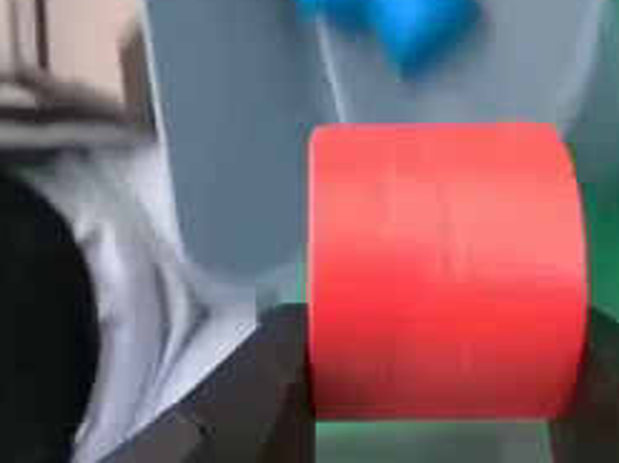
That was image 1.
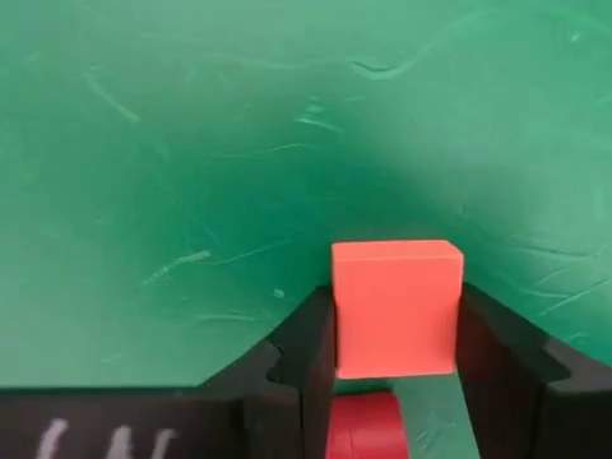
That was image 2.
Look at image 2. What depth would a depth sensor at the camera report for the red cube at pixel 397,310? 96 millimeters
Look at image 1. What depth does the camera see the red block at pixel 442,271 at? 88 millimeters
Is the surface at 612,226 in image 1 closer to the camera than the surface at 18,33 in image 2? No
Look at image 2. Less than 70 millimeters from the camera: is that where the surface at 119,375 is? No
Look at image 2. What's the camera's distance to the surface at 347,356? 99 millimeters
